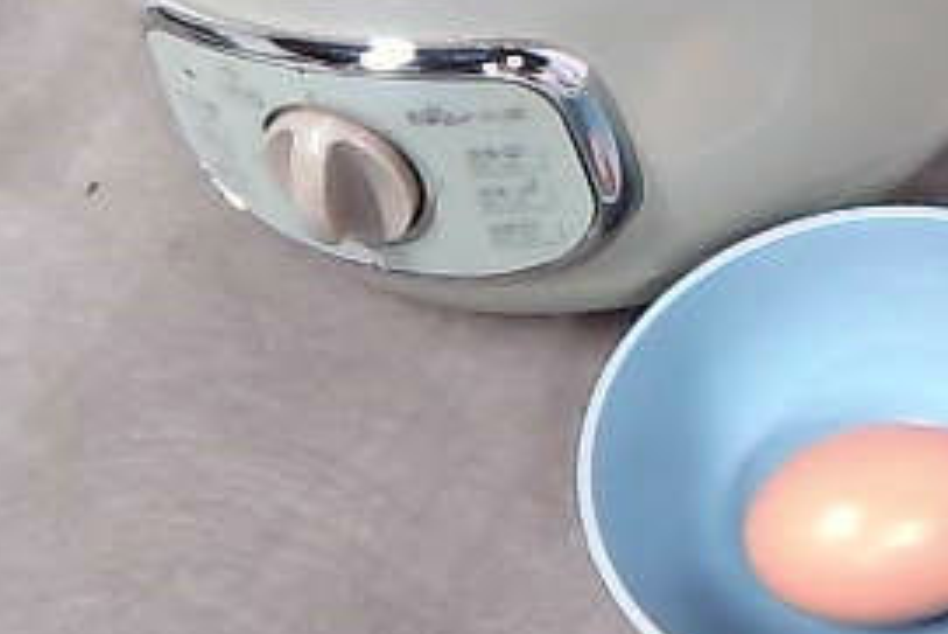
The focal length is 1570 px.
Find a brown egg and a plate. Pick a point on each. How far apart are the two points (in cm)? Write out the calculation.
Brown egg: pixel (890, 523), depth ≈ 33.2 cm
Plate: pixel (711, 380), depth ≈ 36.7 cm
Difference in the image plane ≈ 4.5 cm
Depth difference = 36.7 - 33.2 = 3.5 cm
Distance = √(difference in the image plane² + depth difference²) = √(4.5² + 3.5²) = 5.7 cm
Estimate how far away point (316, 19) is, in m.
0.325
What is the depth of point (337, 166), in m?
0.348
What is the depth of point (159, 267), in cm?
47.8
